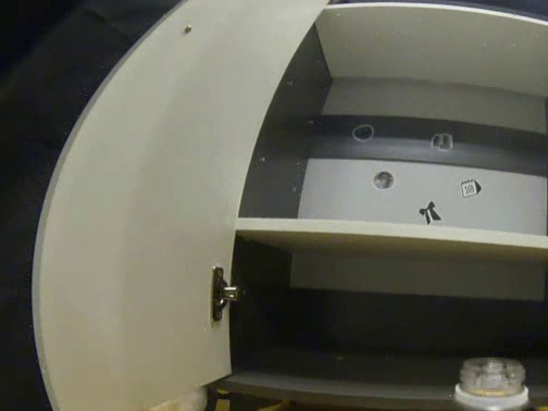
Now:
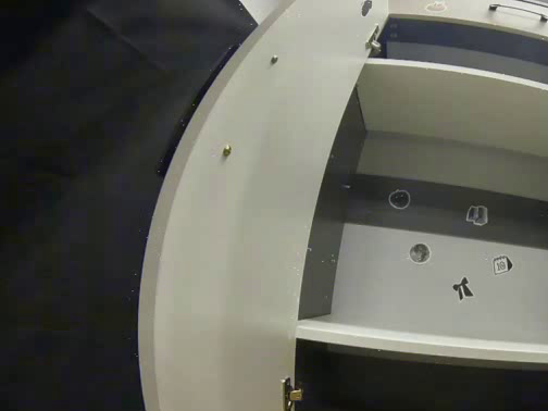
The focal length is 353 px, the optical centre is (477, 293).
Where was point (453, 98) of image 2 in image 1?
[409, 33]
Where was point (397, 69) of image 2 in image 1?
[353, 10]
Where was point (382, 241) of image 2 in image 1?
[345, 172]
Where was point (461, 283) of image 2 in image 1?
[428, 207]
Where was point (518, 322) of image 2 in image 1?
hidden
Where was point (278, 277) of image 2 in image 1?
[223, 155]
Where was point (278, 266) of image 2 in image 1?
[224, 144]
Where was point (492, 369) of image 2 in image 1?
[466, 298]
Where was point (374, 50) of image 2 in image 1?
out of view
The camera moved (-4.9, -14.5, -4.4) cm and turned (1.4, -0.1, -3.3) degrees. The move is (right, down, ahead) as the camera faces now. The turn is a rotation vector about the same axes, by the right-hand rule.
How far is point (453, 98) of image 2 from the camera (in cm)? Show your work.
Same point in image 1: (409, 33)
Lens distortion: too large to triangulate
Depth by eye: about 49.7 cm
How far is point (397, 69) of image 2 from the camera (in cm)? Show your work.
Same point in image 1: (353, 10)
Lens distortion: too large to triangulate
Depth by eye: about 41.2 cm
